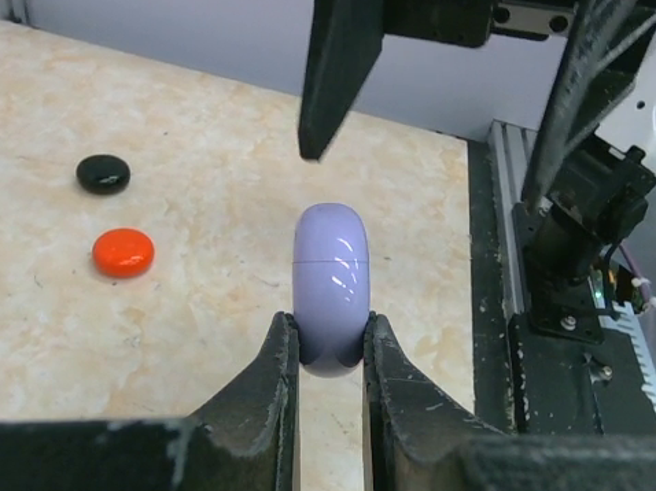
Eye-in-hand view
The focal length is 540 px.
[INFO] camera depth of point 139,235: 45.9 centimeters.
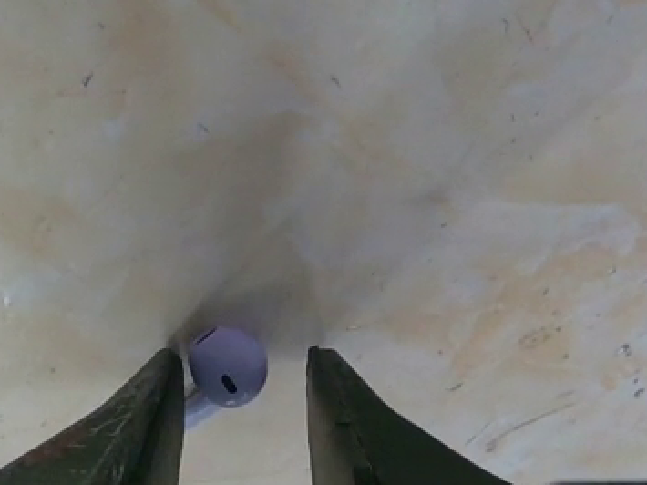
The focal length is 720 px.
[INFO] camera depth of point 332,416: 10.8 centimeters.
